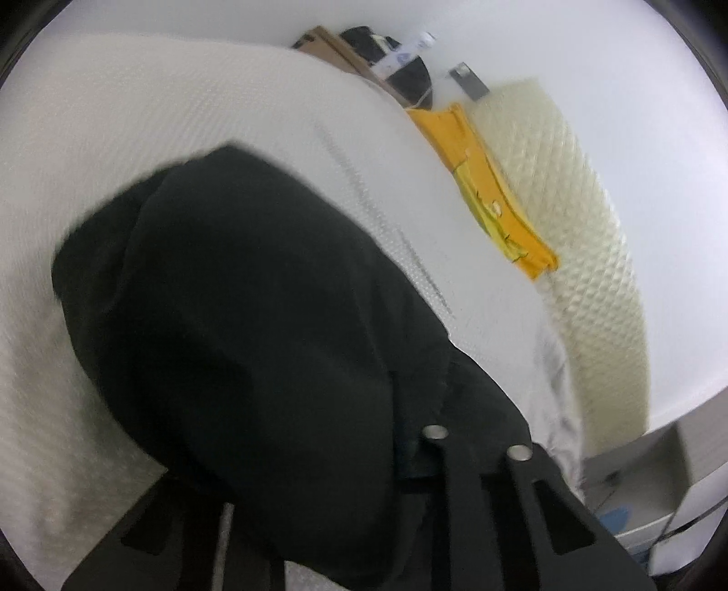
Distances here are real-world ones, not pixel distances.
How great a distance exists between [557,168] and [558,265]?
0.347 metres

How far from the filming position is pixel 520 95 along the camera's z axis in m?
0.650

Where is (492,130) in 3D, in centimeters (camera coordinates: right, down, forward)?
(45.8, -60.8, 74.8)

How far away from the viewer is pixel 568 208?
0.729m

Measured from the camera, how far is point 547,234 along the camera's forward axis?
31.45 inches

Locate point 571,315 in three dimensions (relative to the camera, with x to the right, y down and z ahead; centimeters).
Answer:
(80.1, 2.9, 84.8)

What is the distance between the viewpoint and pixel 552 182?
0.724m

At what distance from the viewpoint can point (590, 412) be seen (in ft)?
2.969

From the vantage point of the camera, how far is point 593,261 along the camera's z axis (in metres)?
0.744

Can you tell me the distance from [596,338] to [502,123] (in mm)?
879

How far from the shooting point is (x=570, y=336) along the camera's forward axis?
0.869 metres

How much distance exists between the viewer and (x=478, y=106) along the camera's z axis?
2.518ft

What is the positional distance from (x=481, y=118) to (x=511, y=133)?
4.62 inches

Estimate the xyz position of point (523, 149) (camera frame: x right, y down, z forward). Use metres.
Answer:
(0.556, -0.539, 0.728)

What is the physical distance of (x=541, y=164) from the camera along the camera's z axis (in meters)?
0.719
